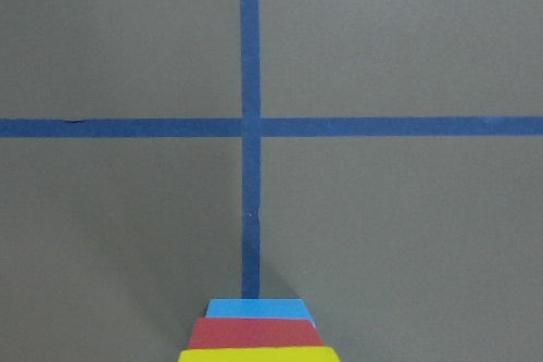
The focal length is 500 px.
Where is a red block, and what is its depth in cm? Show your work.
Position in the image: (213, 333)
Endpoints: (192, 333), (317, 333)
Apparent size = 317 − 192 = 125 px
Real size ≈ 5.3 cm
Distance = focal length × real size ÷ apparent size = 500 × 5.3 ÷ 125 = 21.2 cm
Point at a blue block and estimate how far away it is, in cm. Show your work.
Position in the image: (262, 309)
Endpoints: (208, 305), (309, 312)
Apparent size = √((309 − 208)² + (312 − 305)²) = 101 px
Real size ≈ 5.2 cm
Distance = focal length × real size ÷ apparent size = 500 × 5.2 ÷ 101 = 25.7 cm
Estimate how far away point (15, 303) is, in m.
0.279
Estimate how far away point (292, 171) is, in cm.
27.2
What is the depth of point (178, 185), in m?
0.274
